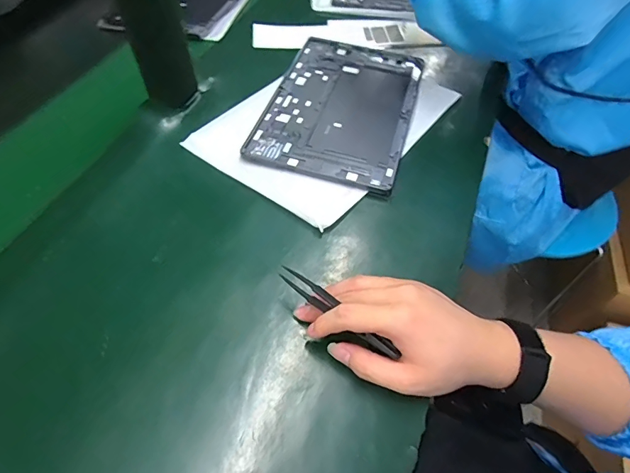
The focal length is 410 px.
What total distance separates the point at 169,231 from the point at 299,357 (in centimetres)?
17.5

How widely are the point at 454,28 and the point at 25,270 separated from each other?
476 millimetres

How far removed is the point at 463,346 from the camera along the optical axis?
29.1 centimetres

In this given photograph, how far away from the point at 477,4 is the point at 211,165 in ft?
1.022

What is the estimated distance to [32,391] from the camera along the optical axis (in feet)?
0.997

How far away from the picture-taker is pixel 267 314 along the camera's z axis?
35.2 cm

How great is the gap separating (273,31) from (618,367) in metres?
0.568

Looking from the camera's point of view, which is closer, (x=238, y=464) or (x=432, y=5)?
(x=238, y=464)

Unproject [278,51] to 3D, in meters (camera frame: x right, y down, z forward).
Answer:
(-0.051, -0.260, 0.576)

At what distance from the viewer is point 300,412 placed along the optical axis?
30.1 centimetres

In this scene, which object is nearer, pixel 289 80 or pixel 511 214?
pixel 289 80

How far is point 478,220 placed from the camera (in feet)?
2.130

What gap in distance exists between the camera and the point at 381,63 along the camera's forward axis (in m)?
0.555

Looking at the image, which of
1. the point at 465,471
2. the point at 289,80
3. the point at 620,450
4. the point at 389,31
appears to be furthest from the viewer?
the point at 389,31

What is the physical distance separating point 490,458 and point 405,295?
0.222m

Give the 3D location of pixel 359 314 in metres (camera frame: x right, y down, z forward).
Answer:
(0.031, 0.055, 0.288)

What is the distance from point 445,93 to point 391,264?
27.5 centimetres

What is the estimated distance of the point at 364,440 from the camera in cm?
29.4

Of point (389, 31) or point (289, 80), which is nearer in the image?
point (289, 80)

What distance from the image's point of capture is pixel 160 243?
384 mm

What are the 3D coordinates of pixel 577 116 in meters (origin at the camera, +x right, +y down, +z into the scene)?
(0.345, -0.157, 0.539)

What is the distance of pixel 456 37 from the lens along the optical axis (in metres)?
0.440

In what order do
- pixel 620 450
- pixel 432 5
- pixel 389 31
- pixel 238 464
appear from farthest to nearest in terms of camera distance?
pixel 389 31, pixel 432 5, pixel 620 450, pixel 238 464
